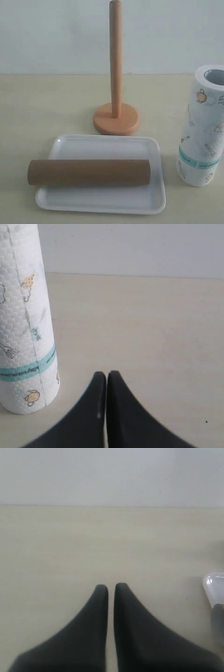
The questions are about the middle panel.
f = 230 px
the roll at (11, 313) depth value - 217 millimeters
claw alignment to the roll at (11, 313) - left: 90 millimeters, then up: 8 millimeters
